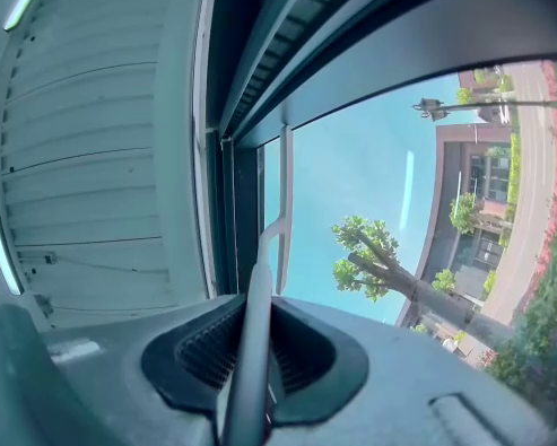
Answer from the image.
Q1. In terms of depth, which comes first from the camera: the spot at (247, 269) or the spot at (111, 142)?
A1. the spot at (247, 269)

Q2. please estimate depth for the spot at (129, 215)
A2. roughly 1020 millimetres

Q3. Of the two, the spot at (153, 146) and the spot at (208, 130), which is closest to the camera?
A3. the spot at (208, 130)

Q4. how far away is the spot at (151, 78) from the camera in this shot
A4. roughly 805 millimetres

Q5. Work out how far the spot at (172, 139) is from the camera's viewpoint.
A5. roughly 835 millimetres

